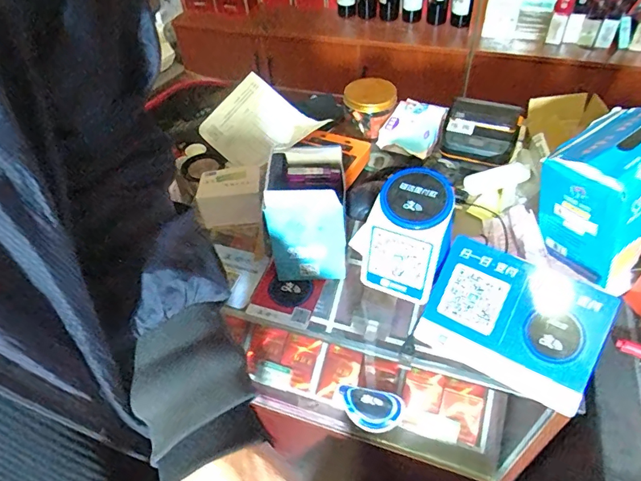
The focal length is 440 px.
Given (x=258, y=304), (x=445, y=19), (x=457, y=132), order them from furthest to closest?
(x=445, y=19) → (x=457, y=132) → (x=258, y=304)

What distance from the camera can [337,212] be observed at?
0.45 meters

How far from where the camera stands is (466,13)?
1462 millimetres

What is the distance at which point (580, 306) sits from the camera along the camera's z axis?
42.4 centimetres

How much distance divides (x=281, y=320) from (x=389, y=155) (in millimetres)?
316

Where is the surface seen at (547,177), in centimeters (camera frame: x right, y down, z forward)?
(23.9, -6.7, 45.9)

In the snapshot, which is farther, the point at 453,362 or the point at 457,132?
the point at 457,132

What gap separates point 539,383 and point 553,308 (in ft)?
0.24

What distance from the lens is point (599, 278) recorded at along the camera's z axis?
467mm

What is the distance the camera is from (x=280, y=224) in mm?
468

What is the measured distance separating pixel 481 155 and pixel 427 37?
1.12 m

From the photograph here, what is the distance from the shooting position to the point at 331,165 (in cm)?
53.1

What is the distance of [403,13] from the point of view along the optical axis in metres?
1.56

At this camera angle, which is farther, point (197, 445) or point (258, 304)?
point (258, 304)

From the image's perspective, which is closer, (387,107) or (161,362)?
(161,362)

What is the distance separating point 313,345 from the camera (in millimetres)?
706

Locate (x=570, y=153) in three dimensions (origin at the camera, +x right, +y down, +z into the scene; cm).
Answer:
(25.3, -8.8, 43.8)

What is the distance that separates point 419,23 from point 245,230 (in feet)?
4.31

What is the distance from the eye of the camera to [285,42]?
1759 millimetres

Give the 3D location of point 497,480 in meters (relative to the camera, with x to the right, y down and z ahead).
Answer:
(0.247, 0.334, 0.635)

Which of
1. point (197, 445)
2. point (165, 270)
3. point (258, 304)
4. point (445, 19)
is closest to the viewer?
point (197, 445)

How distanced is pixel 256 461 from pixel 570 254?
0.40 meters

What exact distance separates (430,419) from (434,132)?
42.1 cm
